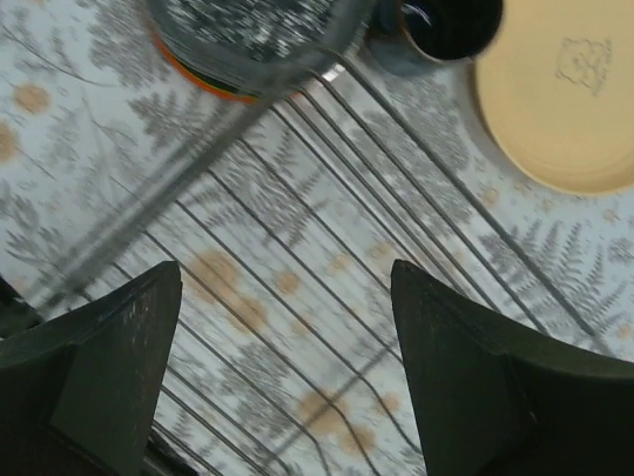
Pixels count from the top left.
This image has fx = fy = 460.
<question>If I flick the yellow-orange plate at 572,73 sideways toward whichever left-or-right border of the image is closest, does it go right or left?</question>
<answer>Right</answer>
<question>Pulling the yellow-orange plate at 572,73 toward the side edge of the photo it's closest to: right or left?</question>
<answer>Right</answer>
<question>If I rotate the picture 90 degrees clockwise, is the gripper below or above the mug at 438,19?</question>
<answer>Above</answer>
